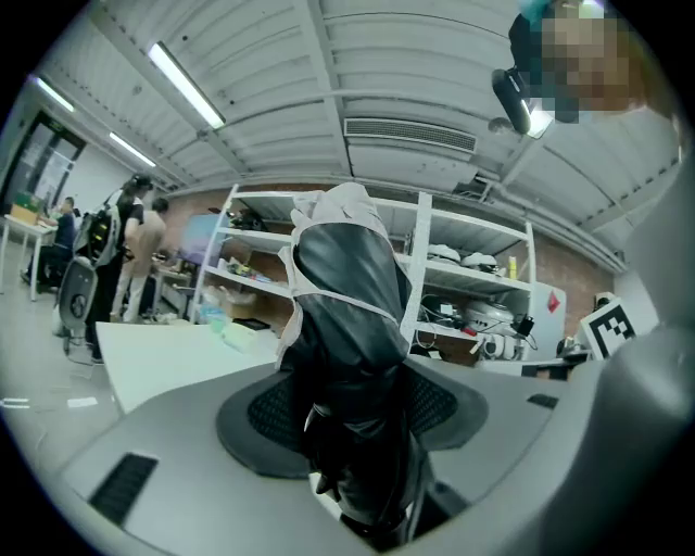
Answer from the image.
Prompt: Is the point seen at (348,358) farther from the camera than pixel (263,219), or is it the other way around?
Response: pixel (263,219)

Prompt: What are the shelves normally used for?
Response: They are used for storing and organizing items.

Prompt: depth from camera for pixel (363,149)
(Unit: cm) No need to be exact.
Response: 144

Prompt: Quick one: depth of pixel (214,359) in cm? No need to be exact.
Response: 41

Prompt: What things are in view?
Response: Shelves, tables, people, ceiling lights, a black-and-white marker

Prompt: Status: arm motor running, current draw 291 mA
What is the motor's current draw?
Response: 291 mA

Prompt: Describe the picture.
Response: A fisheye view of a workshop-like room with a black and light grey object up close, white shelves behind it, and people standing and sitting on the left.

